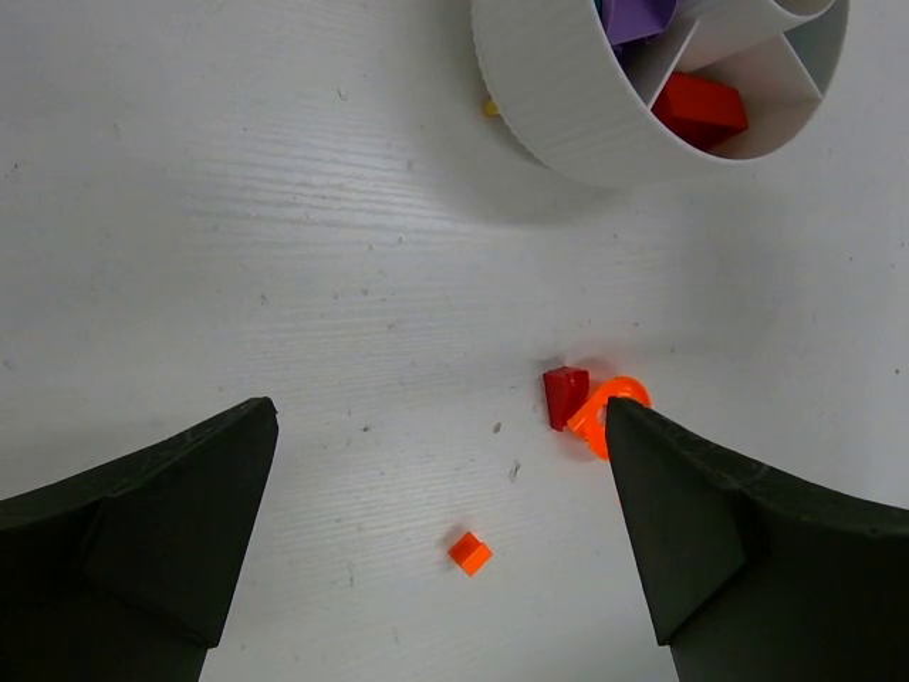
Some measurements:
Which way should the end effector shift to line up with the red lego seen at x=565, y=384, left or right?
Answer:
right
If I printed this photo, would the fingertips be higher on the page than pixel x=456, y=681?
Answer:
yes
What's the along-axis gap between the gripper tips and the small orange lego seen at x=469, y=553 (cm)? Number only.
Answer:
1.3
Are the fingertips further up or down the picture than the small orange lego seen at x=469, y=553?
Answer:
up
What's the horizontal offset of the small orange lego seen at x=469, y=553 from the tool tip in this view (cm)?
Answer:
1.1 to the right
